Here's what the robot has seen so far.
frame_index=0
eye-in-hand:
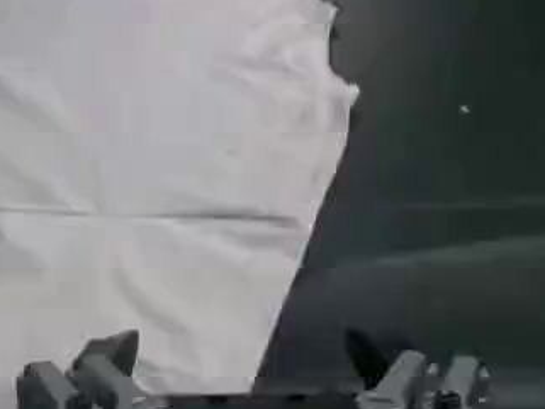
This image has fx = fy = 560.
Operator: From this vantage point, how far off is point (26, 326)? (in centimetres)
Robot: 25 centimeters
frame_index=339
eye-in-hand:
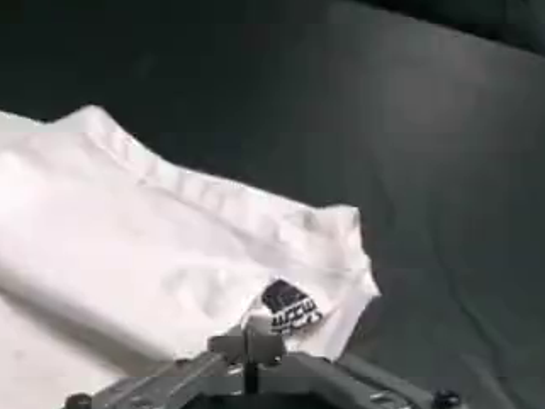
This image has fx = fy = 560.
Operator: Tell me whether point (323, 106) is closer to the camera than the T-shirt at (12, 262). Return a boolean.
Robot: false
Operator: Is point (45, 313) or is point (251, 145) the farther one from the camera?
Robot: point (251, 145)
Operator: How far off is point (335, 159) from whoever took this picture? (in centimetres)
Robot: 36 centimeters
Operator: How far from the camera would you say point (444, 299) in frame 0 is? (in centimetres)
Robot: 28 centimeters
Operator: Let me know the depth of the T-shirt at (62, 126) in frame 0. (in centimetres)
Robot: 39 centimeters
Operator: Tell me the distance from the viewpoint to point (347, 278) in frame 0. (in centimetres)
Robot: 29 centimeters
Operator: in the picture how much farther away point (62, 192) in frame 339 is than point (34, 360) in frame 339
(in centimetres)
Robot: 5 centimeters
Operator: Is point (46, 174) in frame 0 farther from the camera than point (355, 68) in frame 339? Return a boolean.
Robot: false
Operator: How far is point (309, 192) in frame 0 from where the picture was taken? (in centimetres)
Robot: 34 centimeters
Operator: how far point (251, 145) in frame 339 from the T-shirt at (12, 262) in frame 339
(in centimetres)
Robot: 17 centimeters
